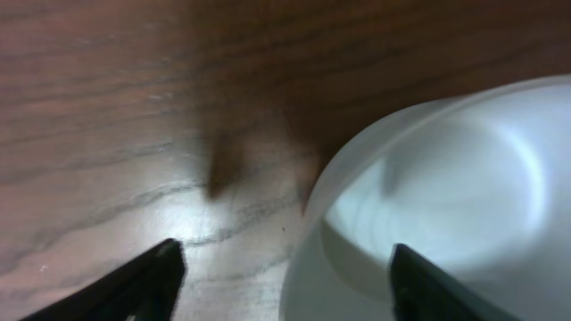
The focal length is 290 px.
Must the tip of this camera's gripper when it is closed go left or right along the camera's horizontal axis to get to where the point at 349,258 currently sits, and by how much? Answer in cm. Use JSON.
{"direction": "right", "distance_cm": 2.7}

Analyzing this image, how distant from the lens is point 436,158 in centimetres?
10.7

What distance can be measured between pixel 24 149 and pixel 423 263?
14.0 centimetres

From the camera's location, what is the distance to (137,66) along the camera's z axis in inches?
3.83

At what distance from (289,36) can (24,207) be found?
0.122 metres

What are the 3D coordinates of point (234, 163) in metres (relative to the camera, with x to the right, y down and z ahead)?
(-0.018, 0.002, 0.110)

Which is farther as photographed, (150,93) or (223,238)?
(223,238)

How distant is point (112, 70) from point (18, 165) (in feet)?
0.176

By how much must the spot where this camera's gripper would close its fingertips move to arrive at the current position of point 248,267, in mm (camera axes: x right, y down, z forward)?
(-15, 12, 31)

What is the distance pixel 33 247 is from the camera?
4.71 inches

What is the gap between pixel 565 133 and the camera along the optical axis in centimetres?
9.8

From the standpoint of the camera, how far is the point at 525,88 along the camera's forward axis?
0.334 ft

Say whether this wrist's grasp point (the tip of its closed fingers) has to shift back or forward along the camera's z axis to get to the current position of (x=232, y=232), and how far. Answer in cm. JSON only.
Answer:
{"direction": "forward", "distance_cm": 2.5}

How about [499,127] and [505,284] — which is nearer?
[499,127]

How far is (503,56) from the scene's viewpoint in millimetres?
99

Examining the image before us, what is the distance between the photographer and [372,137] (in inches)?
4.16

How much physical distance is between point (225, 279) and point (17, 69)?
0.359 ft

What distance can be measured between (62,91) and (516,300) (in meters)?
0.194

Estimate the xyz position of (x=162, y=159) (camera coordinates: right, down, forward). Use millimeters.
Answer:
(-45, 0, 108)

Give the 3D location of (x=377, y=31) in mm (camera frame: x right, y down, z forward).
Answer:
(32, -43, 96)

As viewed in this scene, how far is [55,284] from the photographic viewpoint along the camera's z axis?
0.413 ft

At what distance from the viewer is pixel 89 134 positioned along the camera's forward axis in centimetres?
10.4

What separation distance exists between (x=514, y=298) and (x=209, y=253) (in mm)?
130

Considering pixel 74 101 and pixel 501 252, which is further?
pixel 501 252

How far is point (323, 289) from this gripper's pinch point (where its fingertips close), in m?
0.031
